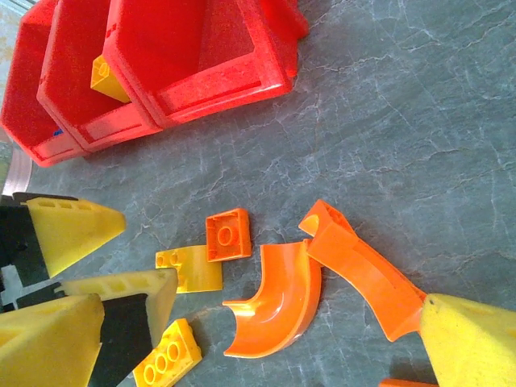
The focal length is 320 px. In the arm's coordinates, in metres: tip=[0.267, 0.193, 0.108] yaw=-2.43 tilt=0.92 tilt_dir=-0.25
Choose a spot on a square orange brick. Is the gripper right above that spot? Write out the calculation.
Square orange brick: at (228, 235)
Where the gripper would land: (369, 293)
Gap right in the image: about -0.091 m
Gap up in the image: about 0.036 m
Image right, in the arm's axes = (cos(yaw), sin(yaw)) = (cos(-2.43), sin(-2.43)) = (-0.757, -0.653)
Image up, in the arm's axes = (-sin(yaw), cos(yaw)) = (0.653, -0.757)
Move = gap right * image right + gap up * image up = -0.091 * (-0.757, -0.653) + 0.036 * (0.653, -0.757) = (0.092, 0.032) m
Target = tip + move = (0.267, 0.193) + (0.092, 0.032) = (0.359, 0.225) m
Distance to move = sqrt(0.092^2 + 0.032^2) = 0.097 m
Lined up (within 0.02 m)? 0.097 >= 0.02, so no
